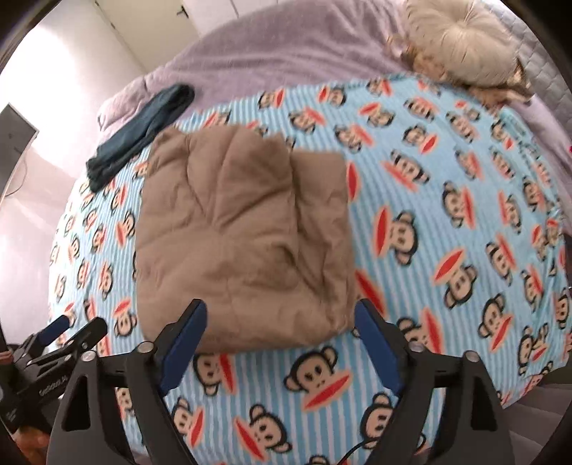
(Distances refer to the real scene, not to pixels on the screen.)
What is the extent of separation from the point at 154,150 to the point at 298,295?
1.120 feet

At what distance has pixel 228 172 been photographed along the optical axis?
230mm

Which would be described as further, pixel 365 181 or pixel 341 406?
pixel 365 181

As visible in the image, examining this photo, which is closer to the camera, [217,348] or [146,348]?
[146,348]

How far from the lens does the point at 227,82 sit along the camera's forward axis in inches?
21.93

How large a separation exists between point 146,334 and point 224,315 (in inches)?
5.30

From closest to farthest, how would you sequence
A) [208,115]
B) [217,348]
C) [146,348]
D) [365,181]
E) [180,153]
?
[146,348] → [217,348] → [180,153] → [365,181] → [208,115]

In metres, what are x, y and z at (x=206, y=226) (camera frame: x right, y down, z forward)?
(-0.079, -0.019, 0.226)

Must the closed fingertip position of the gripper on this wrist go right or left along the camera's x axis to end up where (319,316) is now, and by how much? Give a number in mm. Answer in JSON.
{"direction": "right", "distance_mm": 33}

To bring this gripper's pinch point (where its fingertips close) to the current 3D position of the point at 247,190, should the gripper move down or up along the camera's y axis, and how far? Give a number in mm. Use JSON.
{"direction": "up", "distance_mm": 94}

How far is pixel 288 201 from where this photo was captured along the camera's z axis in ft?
0.81

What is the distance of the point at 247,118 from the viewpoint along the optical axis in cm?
45.9

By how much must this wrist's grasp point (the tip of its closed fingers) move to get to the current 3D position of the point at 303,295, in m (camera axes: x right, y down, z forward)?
(0.021, 0.013, 0.076)

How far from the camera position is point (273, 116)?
0.44 metres

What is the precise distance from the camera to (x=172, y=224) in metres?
0.24

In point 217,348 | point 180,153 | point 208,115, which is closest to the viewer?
point 217,348

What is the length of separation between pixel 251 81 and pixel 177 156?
0.45 meters

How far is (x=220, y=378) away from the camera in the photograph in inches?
10.64

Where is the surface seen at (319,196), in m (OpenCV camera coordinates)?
(0.045, -0.055, 0.249)

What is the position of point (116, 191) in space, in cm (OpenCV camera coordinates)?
(-45.3, -14.5, 47.3)

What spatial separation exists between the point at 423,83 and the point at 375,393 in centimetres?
68.8

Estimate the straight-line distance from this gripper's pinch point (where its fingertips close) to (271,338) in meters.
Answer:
0.07

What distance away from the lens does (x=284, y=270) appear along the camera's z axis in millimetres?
209

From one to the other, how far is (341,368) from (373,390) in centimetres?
5.5

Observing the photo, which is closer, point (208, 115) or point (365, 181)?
point (365, 181)

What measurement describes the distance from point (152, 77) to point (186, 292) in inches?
42.06

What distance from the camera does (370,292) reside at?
0.886 ft
